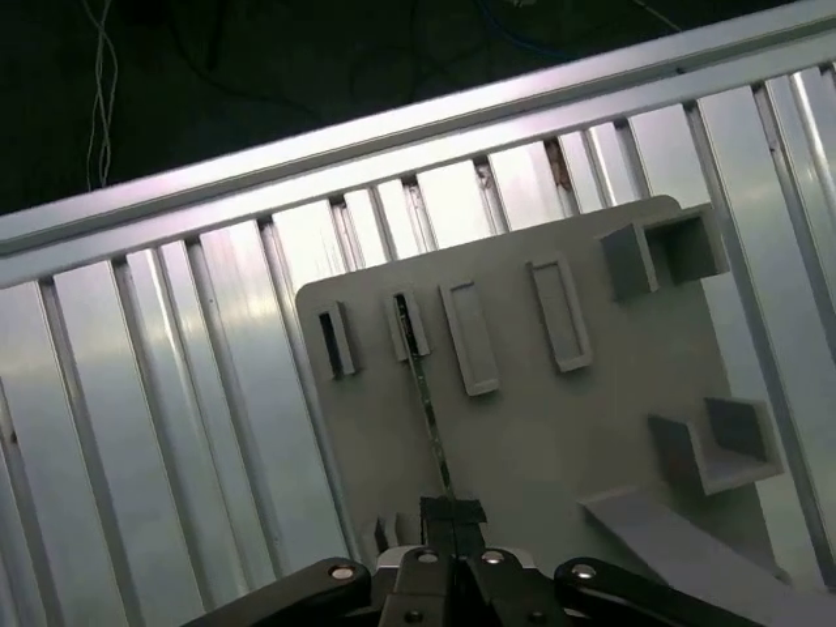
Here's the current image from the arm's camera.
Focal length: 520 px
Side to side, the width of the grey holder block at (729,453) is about 5.1 centimetres.
